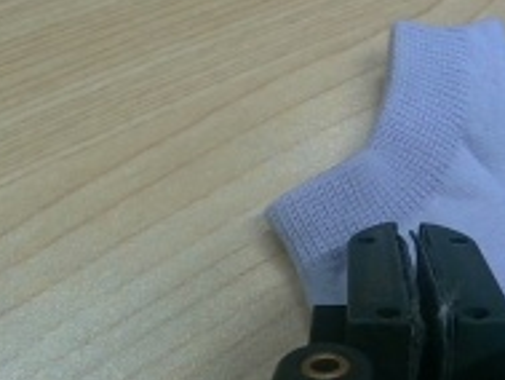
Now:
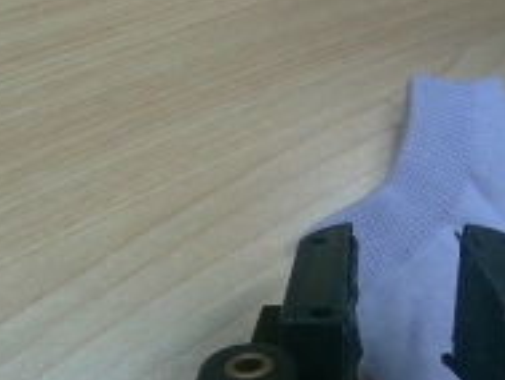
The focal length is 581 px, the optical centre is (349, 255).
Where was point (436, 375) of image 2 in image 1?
hidden
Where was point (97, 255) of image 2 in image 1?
[23, 215]
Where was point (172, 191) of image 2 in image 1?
[112, 142]
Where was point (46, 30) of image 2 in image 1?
out of view
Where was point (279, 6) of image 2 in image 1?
out of view
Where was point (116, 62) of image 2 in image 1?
out of view
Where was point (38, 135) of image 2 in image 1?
out of view
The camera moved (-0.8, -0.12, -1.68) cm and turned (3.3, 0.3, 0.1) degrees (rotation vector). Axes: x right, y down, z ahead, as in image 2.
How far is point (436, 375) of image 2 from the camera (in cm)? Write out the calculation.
Same point in image 1: hidden, so can't triangulate
Depth by eye ≈ 11.2 cm
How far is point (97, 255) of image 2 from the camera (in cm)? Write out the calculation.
Same point in image 1: (23, 215)
Lens distortion: small
With the camera's turn undone = (23, 215) rotated by (-3.3, -0.3, -0.1) degrees = (20, 249)
Shift in x = 20 − 97 = -77 px
Pixels from centre = 20 − 349 = -329 px
Depth = (focal length × move right − pixels from centre × move ahead) / shift = (581 × (-0.8) − (-329) × (-1.68)) / (-77) = (-464.8 − 552.72) / (-77) = -1017.52 / (-77) = 13.2 cm
